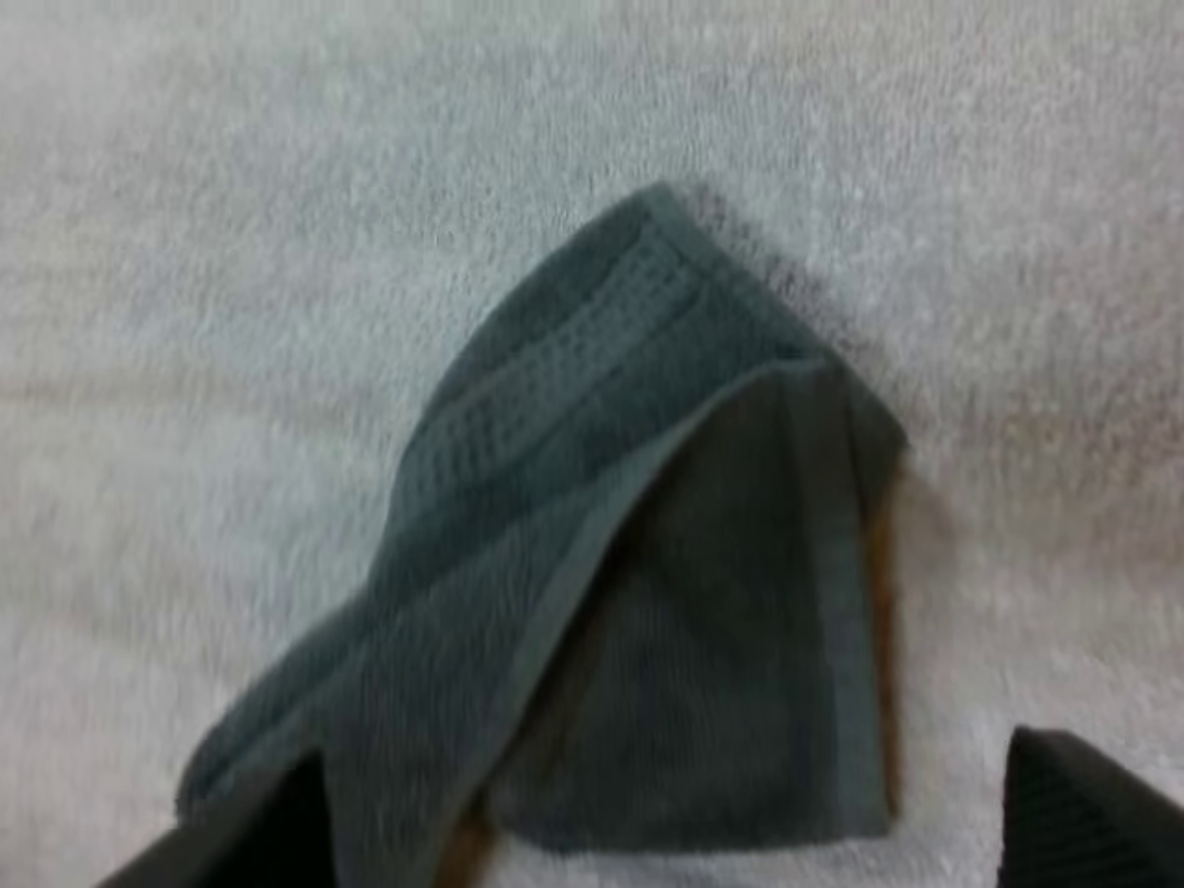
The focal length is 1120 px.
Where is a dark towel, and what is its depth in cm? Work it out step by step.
Pixel: (602, 646)
Opposite edges: (394, 483), (885, 807)
Size in the image = √((885 - 394)² + (807 - 483)²) = 588 px
Physical size ≈ 17.1 cm
Distance = focal length × physical size / size in the image = 1120 × 17.1 / 588 = 32.6 cm
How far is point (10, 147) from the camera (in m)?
0.495
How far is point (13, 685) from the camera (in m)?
0.467
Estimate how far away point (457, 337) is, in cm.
38.2
